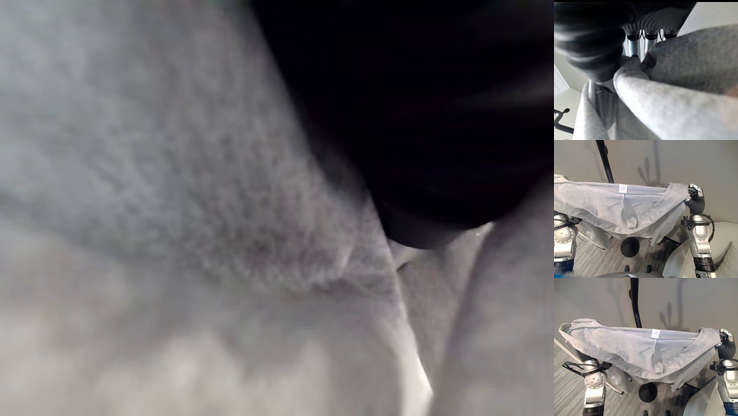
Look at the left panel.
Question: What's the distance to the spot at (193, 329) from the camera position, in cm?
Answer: 7.0 centimeters

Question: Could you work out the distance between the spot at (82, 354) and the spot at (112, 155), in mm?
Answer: 45 millimeters

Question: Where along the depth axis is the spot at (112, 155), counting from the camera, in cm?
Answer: 6.6 centimeters

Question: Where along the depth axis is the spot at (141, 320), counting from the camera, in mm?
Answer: 65 millimeters

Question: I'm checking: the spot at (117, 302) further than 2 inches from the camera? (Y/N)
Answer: Y

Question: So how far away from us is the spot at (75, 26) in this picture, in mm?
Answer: 57 millimeters

